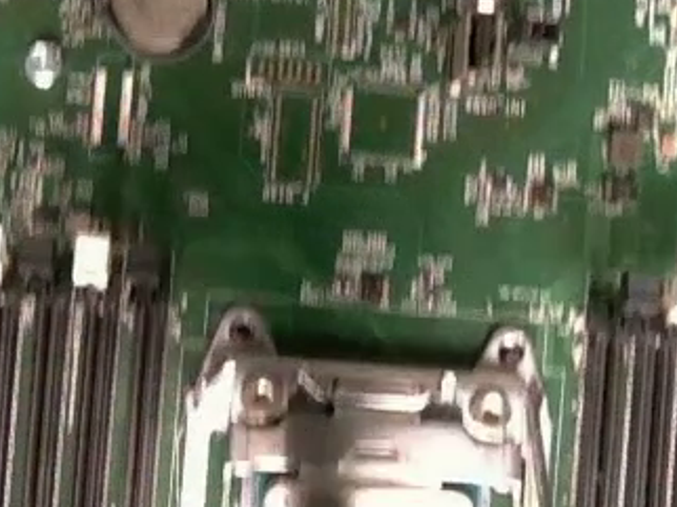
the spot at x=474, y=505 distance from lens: 17.3 cm
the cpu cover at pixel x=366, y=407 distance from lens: 16.9 cm
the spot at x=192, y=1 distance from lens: 16.8 cm
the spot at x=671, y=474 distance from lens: 17.7 cm
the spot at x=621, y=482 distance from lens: 17.6 cm
